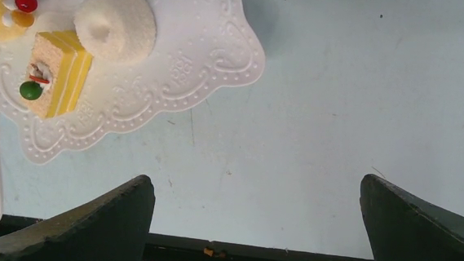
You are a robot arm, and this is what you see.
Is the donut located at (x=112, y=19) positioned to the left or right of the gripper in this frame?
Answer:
left
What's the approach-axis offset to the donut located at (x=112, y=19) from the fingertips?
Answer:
13.5 cm
